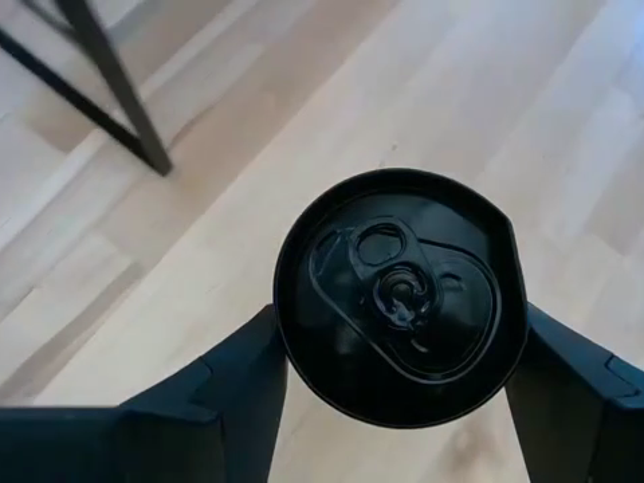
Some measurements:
Looking at the spot at (613,112) and the spot at (344,370), what sits nearer the lens is the spot at (344,370).
From the lens, the spot at (357,207) is about 9.9 centimeters away.
Of the pair the spot at (264,271) and the spot at (154,393), the one farther out is the spot at (264,271).
The spot at (534,224) is at a depth of 34.4 centimeters.
Measured in 3D, the distance from the spot at (154,393) to the spot at (534,224) is 34.4 centimeters.
